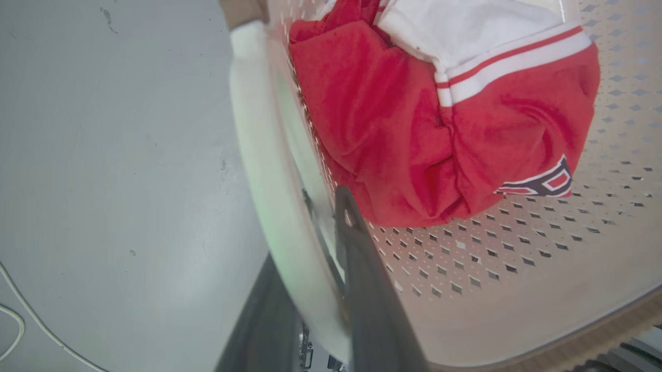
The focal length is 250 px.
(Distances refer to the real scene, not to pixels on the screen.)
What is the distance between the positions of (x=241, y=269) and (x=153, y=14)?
451mm

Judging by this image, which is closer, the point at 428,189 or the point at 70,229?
the point at 428,189

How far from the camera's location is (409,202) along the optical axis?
0.554ft

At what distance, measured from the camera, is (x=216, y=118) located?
1.361 feet

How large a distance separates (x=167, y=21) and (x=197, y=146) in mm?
192

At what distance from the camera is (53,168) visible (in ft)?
1.293

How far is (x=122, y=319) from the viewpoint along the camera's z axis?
1.562 feet

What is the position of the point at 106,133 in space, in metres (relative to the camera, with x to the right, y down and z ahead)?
(-0.363, -0.072, 0.396)

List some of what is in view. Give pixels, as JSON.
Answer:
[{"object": "white loop handle", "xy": [258, 155]}]

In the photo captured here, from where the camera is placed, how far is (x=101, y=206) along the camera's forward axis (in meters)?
0.422

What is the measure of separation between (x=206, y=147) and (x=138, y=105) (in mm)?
120

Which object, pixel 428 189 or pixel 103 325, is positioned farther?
pixel 103 325

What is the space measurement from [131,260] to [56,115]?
27.2 cm

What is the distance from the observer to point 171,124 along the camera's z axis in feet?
1.340

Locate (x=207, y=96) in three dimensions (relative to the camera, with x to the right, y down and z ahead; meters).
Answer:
(-0.200, -0.131, 0.406)

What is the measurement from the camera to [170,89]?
0.396 m

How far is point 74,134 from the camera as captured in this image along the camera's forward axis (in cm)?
38.9
